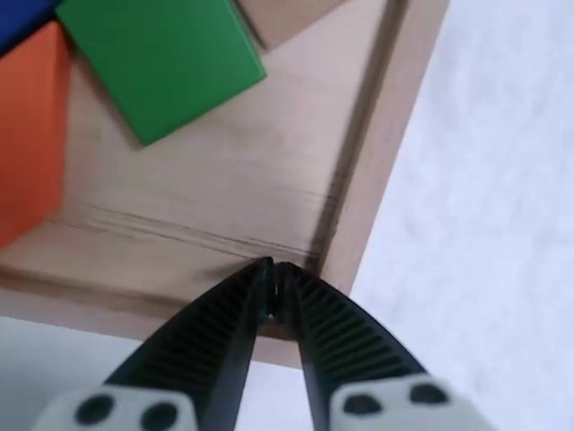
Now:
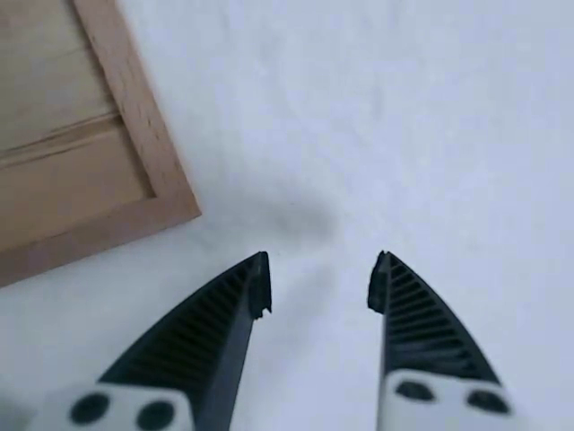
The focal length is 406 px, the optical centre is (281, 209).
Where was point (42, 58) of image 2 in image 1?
[328, 175]
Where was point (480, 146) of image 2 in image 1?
out of view
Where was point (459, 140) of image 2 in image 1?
out of view
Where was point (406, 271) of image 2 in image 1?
on the gripper
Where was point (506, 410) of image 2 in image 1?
on the gripper
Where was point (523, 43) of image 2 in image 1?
out of view
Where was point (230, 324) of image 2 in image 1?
on the gripper
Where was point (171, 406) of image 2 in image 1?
on the gripper
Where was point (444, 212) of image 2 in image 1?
out of view
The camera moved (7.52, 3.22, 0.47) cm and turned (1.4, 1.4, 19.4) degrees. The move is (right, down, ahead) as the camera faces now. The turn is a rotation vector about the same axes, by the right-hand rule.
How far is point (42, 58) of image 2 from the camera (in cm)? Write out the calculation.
In image 1: (328, 175)
Lens distortion: small
With the camera's turn undone = (328, 175) rotated by (-1.4, -1.4, -19.4) degrees = (306, 173)
Disparity in x = 306 − 42 = 264 px
Pixels from centre = 306 − 281 = 25 px
Depth = (focal length × move right − pixels from centre × move ahead) / disparity = (406 × 7.52 − 25 × 0.47) / 264 = (3053.12 − 11.75) / 264 = 3041.37 / 264 = 11.5 cm
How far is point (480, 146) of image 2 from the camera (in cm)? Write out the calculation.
In image 1: out of view, so can't triangulate
Estimated depth ≈ 14.6 cm
